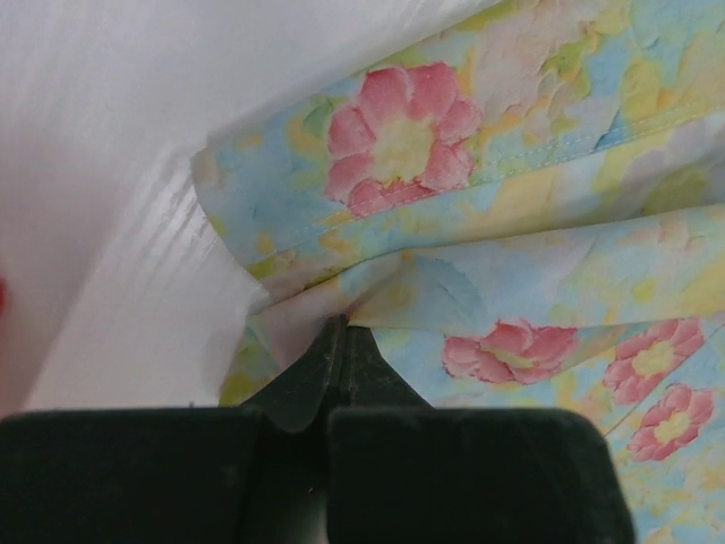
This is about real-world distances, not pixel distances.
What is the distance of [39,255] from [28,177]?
0.079 ft

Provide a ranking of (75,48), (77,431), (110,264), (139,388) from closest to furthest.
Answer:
1. (77,431)
2. (75,48)
3. (110,264)
4. (139,388)

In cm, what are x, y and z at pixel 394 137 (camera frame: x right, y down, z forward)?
(0.8, -3.8, 12.1)

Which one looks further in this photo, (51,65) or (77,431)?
(51,65)

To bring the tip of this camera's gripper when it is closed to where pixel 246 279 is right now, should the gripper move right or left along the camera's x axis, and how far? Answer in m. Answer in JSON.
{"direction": "left", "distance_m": 0.034}

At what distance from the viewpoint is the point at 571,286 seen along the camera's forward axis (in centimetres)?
13.7

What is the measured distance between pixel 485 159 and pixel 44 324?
149mm

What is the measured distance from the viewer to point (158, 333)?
152mm

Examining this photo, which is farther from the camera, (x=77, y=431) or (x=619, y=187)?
(x=619, y=187)

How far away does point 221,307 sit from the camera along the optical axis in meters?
0.151

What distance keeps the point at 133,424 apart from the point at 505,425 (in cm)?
2.8

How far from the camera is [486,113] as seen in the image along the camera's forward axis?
12.2 centimetres

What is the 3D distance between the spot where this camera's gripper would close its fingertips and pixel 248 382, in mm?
45

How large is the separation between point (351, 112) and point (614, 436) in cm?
17.5

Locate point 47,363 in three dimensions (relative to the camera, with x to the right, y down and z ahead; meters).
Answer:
(-0.109, 0.029, 0.150)

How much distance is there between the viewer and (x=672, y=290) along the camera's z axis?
5.54 inches

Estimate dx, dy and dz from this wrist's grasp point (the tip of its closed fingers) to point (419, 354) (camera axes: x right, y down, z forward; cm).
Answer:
(2.4, 0.9, 0.1)

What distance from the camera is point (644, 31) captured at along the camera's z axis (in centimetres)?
11.7

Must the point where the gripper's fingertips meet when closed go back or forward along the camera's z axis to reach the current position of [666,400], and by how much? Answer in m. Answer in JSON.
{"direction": "forward", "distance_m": 0.035}

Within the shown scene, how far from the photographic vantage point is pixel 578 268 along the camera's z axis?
0.135 meters

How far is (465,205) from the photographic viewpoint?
13.3 cm

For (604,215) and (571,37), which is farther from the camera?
(604,215)

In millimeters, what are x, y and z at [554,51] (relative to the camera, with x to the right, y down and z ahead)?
(51, -61, 118)

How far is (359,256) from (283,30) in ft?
0.216

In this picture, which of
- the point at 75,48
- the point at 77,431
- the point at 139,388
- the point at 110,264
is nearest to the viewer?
the point at 77,431

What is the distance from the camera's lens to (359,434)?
3.2 cm

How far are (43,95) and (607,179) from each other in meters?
0.160
